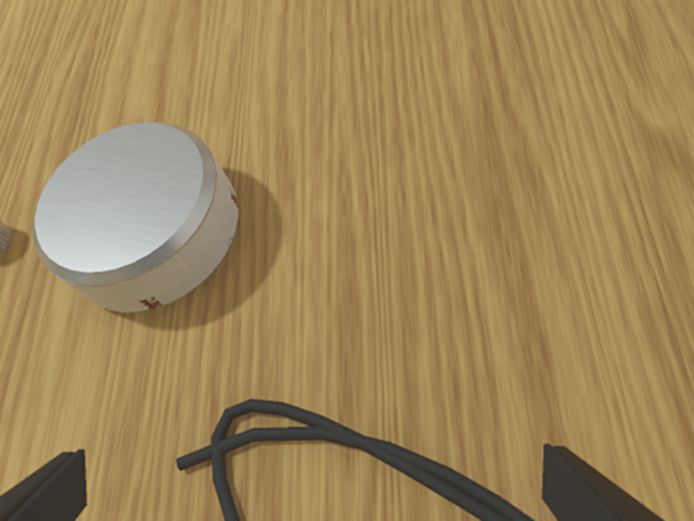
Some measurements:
For my depth test, please say which of the can near (137, 217) and the spot at pixel (482, 430) is the farther object. Reply in plain English. Measured from the camera, the farther of the can near (137, 217) and the spot at pixel (482, 430) is the can near (137, 217).
how far the spot at pixel (162, 455) from the can near (137, 217)
Reply in plain English. The estimated distance from the can near (137, 217) to the spot at pixel (162, 455) is 95mm.
So how far away from us is the spot at pixel (162, 455) in this picture? Reply in plain English. The range from the camera to the spot at pixel (162, 455) is 230mm.
Could you estimate how far the spot at pixel (67, 264) is from the camera? Reply in plain English. The camera is separated from the spot at pixel (67, 264) by 240mm.
depth of the spot at pixel (143, 446)
Reply in plain English. The spot at pixel (143, 446) is at a depth of 233mm.
Between the spot at pixel (62, 139) and the spot at pixel (10, 326), which is nearer the lens? Reply in plain English. Looking at the spot at pixel (10, 326) and the spot at pixel (62, 139), what sits nearer the lens is the spot at pixel (10, 326).
